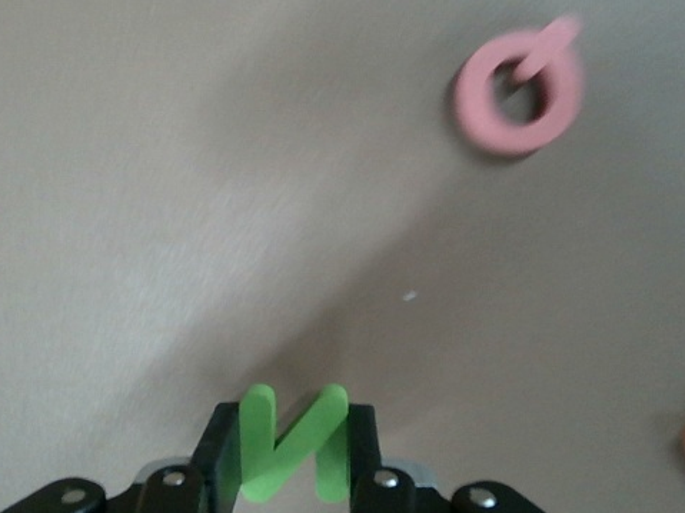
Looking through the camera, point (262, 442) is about 16 cm away.
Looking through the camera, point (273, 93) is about 16 cm away.
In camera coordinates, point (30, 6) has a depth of 16 cm.
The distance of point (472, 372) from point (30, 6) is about 17 cm.
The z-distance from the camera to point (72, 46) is 16 cm.
